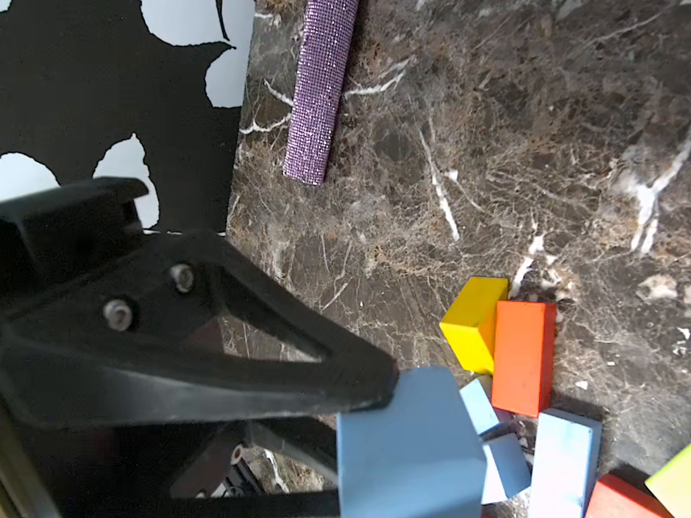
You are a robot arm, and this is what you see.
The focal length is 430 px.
Checking: how far is the spot at pixel column 662, row 129 from my camera right now? Answer: Approximately 20.2 cm.
Which is further into the scene, the spot at pixel column 336, row 168 or the spot at pixel column 32, row 268? Answer: That's the spot at pixel column 336, row 168.
How far into the scene is the spot at pixel column 111, row 460, counting from the camera? Answer: Estimated at 11.8 cm.
Does the spot at pixel column 320, row 318 lie beyond 6 cm of the camera? Answer: Yes.
The spot at pixel column 662, row 129 to the spot at pixel column 131, row 67, how far? Answer: Around 53.3 cm.
